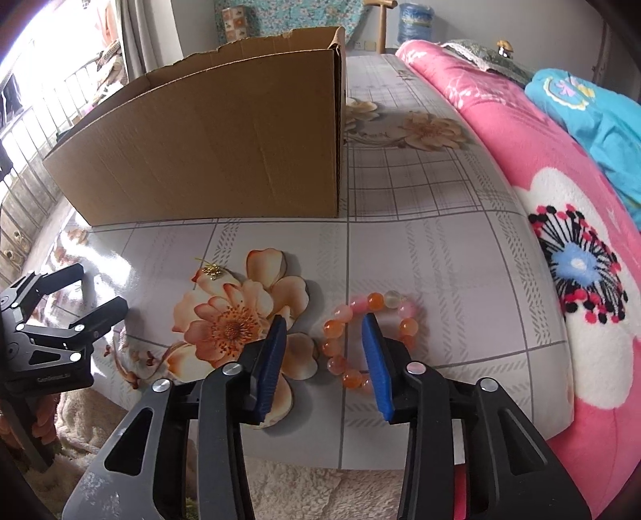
Determine whether the small gold jewel @ (212, 271) or the open cardboard box @ (208, 148) is closer to the camera.
open cardboard box
Work out how far the surface at (262, 127) is from the camera's viewpoint. [m] A rough figure will do. Digits only.
0.12
Going by depth from the camera, is the surface at (288, 468) the nearer one relative to the flower-print table @ (420, 248)? Write 1 for yes and 0 for no.
1
The surface at (228, 87) vs the surface at (463, 212): is the first one nearer the camera? Write 1 for yes and 0 for no.
1
Find the depth of the surface at (325, 330). [m] A rough figure will do. Digits only.
0.14
What's the length of the vector from the open cardboard box @ (208, 148) to the small gold jewel @ (212, 271), in m? A rough figure will do. Digits only.
0.09
Checking: how far is the surface at (264, 457) from my camera right now, in m? A rough figure will do. Digits only.
0.11
